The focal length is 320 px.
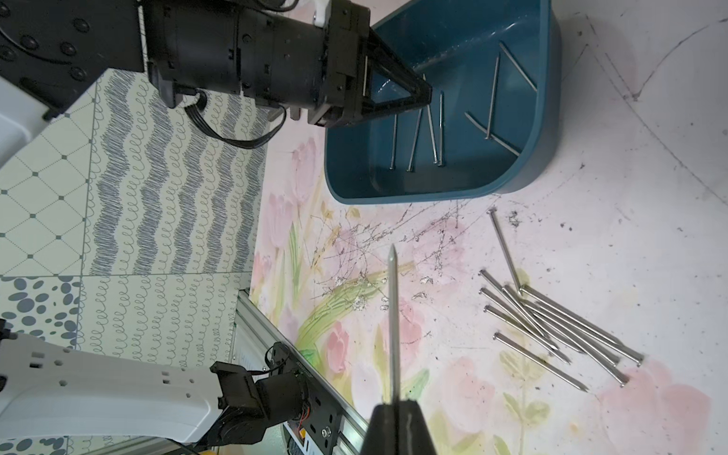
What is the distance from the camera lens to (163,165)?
610 millimetres

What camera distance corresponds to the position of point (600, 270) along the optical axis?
21.2 centimetres

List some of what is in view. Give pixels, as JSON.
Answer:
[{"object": "single nail", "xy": [393, 325]}]

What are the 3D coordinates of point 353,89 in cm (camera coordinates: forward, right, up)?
(23.3, -0.6, 9.2)

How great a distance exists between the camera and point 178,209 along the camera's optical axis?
0.638 meters

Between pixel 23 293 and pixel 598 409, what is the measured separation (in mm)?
759

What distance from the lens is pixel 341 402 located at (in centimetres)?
43.1

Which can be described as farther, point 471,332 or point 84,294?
point 84,294

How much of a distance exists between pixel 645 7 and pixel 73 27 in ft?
1.121

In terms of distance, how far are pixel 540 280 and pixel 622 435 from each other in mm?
108

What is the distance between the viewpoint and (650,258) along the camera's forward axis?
0.626ft

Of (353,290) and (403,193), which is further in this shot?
(353,290)

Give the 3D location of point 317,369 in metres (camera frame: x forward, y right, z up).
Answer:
(0.484, -0.068, -0.201)

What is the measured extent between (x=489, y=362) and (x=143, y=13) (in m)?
0.343

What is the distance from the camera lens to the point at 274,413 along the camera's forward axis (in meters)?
0.450

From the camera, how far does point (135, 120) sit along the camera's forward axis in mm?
573

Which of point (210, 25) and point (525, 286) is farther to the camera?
point (525, 286)

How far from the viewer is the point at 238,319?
0.736m
